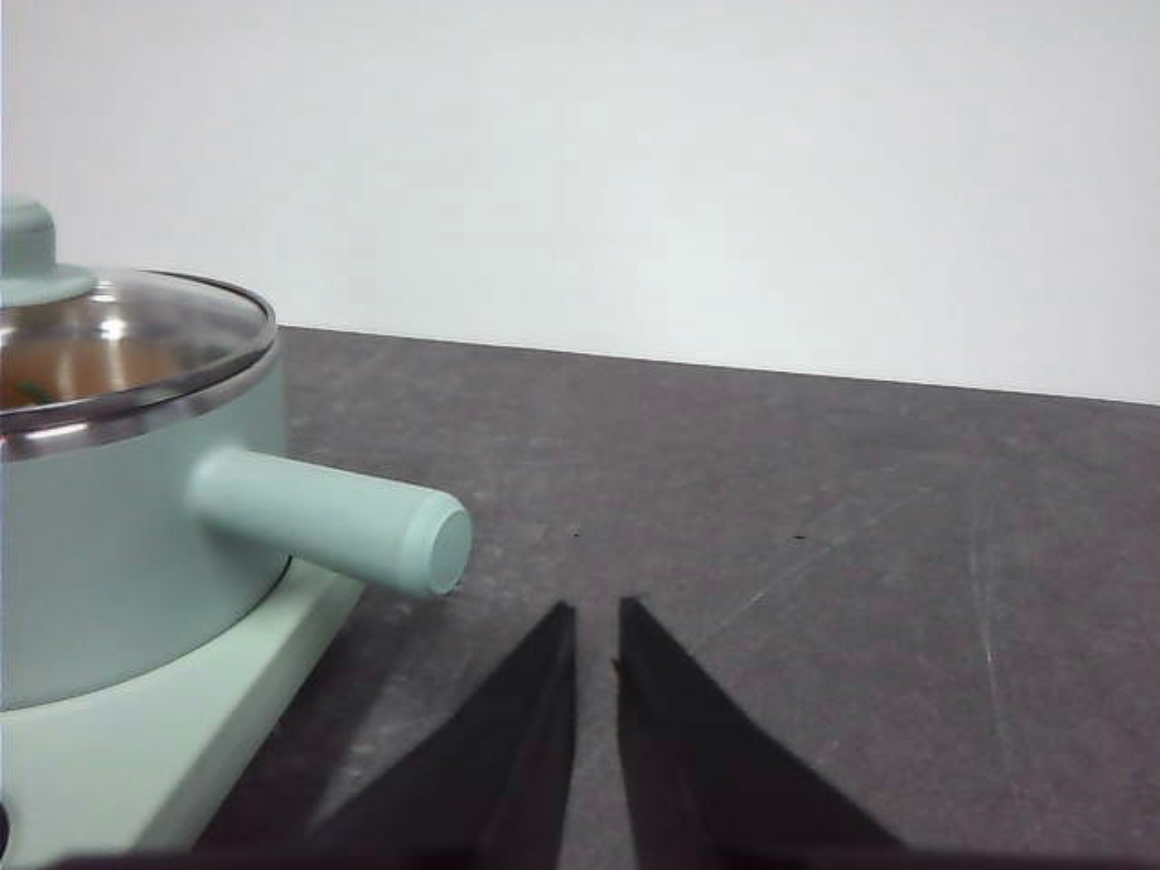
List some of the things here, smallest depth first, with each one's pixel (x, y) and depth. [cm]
1. mint green stove: [144, 762]; 22.5 cm
2. mint green cooking pot: [151, 499]; 24.0 cm

